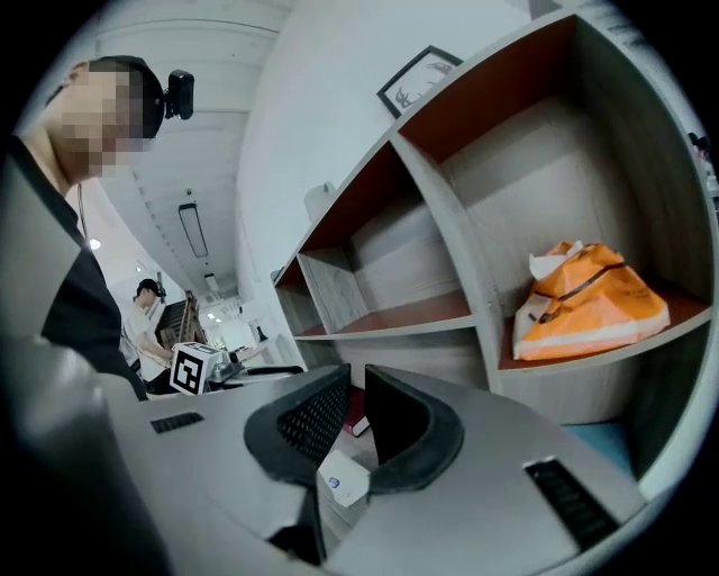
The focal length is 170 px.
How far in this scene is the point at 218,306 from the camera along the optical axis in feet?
11.84

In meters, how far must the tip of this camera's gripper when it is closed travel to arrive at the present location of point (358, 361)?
0.51

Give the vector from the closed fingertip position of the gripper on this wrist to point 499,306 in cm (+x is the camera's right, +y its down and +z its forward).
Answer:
(21.0, -2.2, 10.0)

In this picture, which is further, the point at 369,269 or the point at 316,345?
the point at 316,345

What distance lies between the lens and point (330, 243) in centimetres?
41.7

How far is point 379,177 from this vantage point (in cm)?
21.9

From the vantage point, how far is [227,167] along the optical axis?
4.461ft

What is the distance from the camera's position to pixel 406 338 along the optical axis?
0.39 meters

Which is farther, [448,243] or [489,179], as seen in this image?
[489,179]

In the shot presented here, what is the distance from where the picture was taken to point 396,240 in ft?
1.11

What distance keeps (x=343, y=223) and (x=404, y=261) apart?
5.79 inches

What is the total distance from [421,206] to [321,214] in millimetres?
177

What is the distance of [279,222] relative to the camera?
0.76m

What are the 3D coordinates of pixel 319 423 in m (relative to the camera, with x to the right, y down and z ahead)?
(-0.021, 0.071, 0.072)

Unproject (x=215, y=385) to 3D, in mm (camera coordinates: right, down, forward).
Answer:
(-195, 135, 167)

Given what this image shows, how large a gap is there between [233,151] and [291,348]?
201.6cm

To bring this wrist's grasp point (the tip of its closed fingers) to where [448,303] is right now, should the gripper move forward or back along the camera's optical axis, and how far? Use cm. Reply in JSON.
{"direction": "forward", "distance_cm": 11.7}

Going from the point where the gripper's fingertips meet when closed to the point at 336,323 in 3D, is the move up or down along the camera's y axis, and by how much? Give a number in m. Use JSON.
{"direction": "down", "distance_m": 0.037}

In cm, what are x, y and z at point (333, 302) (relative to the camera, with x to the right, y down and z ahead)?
(-6.5, 4.0, 40.0)

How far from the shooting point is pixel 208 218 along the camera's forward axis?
186.7 centimetres

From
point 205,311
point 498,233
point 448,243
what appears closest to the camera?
point 448,243

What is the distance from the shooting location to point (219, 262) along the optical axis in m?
2.99

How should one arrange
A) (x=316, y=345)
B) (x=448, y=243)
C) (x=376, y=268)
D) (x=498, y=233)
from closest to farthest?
(x=448, y=243), (x=498, y=233), (x=376, y=268), (x=316, y=345)

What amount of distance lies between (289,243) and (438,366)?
72.9cm

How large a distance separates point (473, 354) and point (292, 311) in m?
0.60

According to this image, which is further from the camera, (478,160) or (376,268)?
(376,268)

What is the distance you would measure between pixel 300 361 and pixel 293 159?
1208 millimetres
